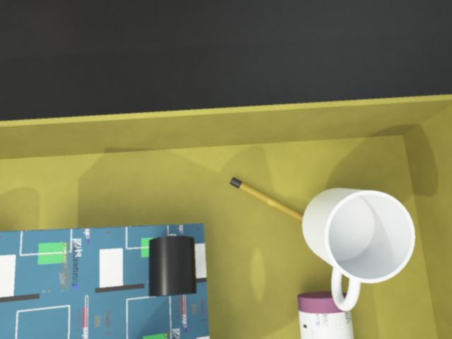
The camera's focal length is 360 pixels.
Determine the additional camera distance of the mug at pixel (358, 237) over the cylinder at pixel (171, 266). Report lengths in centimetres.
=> 7.5
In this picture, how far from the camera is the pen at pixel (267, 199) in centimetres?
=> 43.8
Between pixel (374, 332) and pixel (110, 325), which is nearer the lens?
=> pixel (110, 325)
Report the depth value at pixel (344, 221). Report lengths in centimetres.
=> 39.7
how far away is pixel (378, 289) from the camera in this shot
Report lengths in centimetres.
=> 42.6
